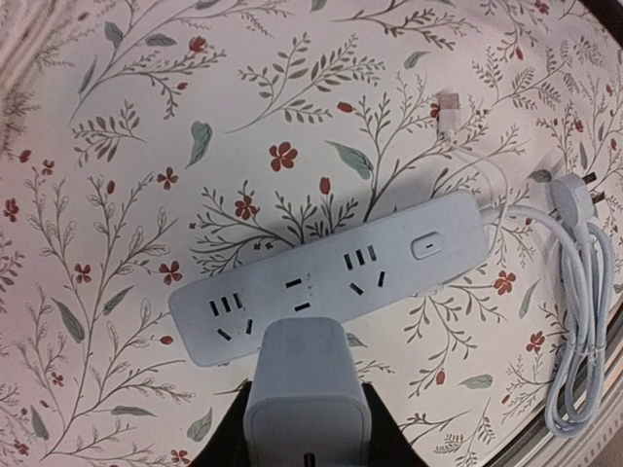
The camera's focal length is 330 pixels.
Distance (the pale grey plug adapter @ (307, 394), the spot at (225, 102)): 6.7 inches
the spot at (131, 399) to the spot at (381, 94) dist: 10.0 inches
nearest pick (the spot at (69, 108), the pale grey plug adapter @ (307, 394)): The pale grey plug adapter @ (307, 394)
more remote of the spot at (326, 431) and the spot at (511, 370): The spot at (511, 370)
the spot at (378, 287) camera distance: 6.4 inches
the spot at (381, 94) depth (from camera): 7.5 inches
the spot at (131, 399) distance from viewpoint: 7.0 inches
